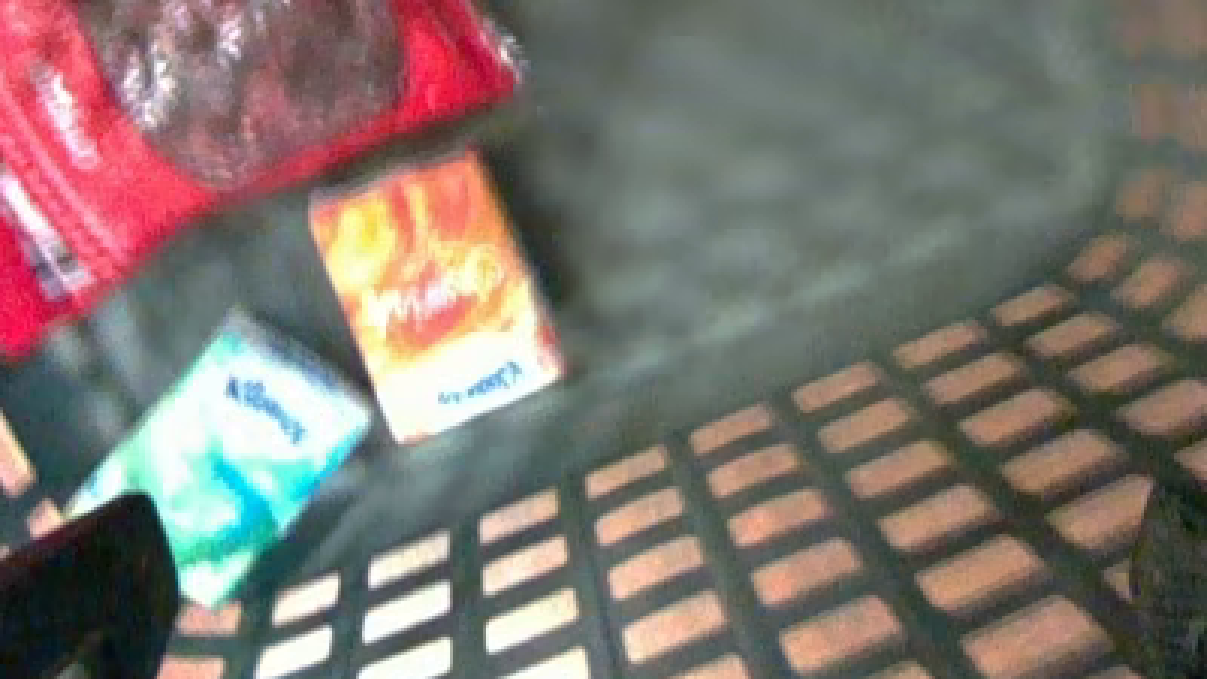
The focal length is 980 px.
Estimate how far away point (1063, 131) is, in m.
0.341
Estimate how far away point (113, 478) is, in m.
0.285
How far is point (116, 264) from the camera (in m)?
0.277
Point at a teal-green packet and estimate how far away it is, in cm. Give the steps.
Location: (230, 451)
Opposite edges: (157, 405), (292, 517)
Size in pixels = √((292 - 157)² + (517 - 405)²) = 175 px
Actual size ≈ 5.2 cm
Distance = focal length × actual size / size in pixels = 980 × 5.2 / 175 = 29.1 cm
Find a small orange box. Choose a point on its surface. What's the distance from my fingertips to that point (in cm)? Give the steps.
Where the fingertips would meet: pixel (650, 542), depth ≈ 9.5 cm
Small orange box: pixel (426, 267), depth ≈ 29.1 cm
Ahead = object depth - fingertip depth = 29.1 - 9.5 = 19.6 cm
Right of the fingertips ≈ -6.8 cm
Down from the fingertips ≈ -1.2 cm
Straight-line distance = √(ahead² + right² + down²) = √(19.6² + (-6.8)² + (-1.2)²) = 20.8 cm
